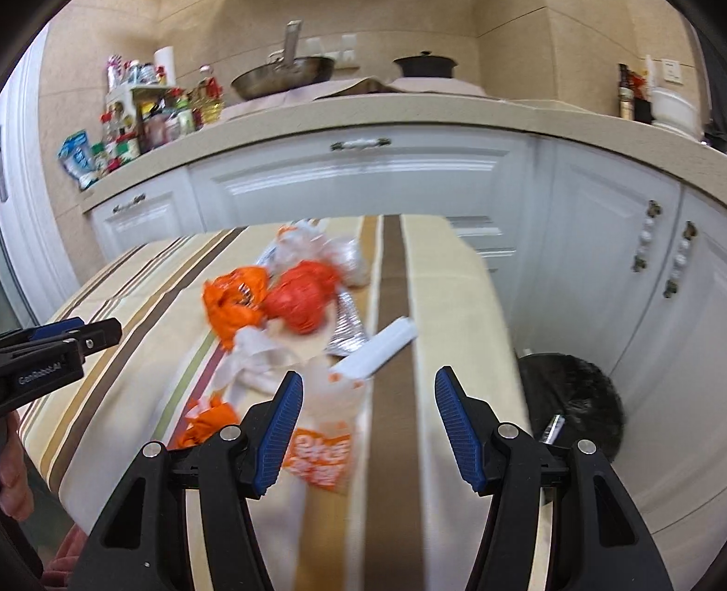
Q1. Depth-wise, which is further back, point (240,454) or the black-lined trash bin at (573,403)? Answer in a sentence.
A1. Seen from the camera, of point (240,454) and the black-lined trash bin at (573,403) the further one is the black-lined trash bin at (573,403).

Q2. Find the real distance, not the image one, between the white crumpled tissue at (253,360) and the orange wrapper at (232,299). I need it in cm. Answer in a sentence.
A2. Measured in 3D, the distance from the white crumpled tissue at (253,360) to the orange wrapper at (232,299) is 8.2 cm.

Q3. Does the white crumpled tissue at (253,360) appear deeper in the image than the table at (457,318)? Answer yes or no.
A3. no

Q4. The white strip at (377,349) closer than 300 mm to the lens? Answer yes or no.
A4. yes

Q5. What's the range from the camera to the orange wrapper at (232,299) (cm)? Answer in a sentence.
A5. The orange wrapper at (232,299) is at a depth of 23.1 cm.

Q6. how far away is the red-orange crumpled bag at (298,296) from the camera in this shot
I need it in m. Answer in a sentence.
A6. From where the picture was taken, the red-orange crumpled bag at (298,296) is about 0.214 m away.

